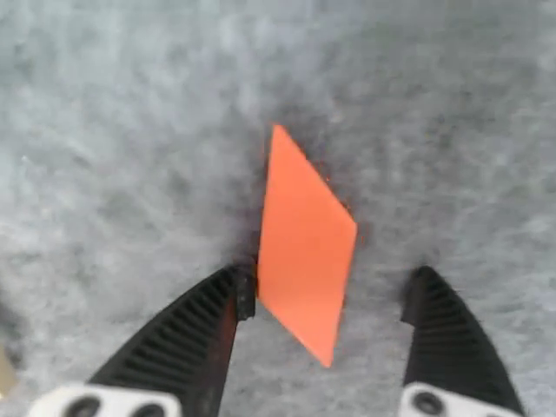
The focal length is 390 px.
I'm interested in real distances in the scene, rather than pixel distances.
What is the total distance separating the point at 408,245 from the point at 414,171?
0.022 m

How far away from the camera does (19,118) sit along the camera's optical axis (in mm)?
104

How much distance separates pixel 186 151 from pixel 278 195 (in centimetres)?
2.8

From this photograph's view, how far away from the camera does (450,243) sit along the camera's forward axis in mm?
116

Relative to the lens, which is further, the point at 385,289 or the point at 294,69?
the point at 385,289

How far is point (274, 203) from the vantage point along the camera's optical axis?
105 millimetres

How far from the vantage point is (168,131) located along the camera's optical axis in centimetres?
10.5

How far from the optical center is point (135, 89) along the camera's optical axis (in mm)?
101

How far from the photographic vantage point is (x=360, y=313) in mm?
124

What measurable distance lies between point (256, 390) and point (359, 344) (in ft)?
0.128

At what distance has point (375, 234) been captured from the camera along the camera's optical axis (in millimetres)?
115

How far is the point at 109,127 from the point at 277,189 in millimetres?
48

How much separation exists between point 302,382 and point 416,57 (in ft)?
0.349

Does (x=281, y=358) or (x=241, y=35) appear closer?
(x=241, y=35)

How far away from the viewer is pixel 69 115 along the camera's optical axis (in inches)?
4.10

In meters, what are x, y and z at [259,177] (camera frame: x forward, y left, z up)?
(0.109, 0.008, 0.009)

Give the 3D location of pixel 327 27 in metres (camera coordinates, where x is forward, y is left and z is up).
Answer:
(0.095, -0.010, 0.044)

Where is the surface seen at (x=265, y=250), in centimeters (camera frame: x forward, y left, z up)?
(11.2, 0.6, -1.2)

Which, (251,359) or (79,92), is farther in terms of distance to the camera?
(251,359)

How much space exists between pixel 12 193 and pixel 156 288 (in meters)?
0.049

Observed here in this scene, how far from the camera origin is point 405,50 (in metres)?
0.097
